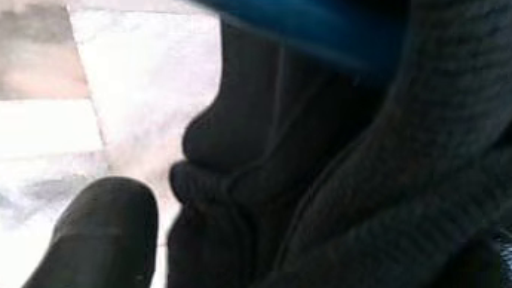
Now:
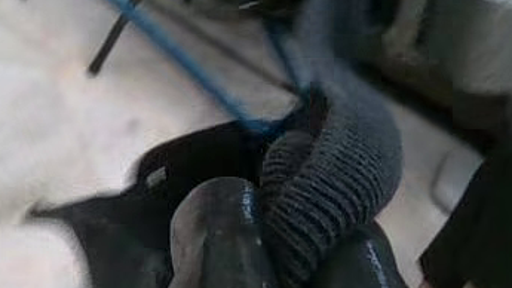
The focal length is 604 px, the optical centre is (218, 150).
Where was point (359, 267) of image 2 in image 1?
on the gripper
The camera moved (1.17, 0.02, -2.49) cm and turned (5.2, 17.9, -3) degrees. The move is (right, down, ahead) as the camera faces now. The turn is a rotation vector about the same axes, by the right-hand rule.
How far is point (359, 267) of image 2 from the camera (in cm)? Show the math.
Same point in image 1: it moves with the camera, so can't triangulate
Estimated depth ≈ 6.7 cm
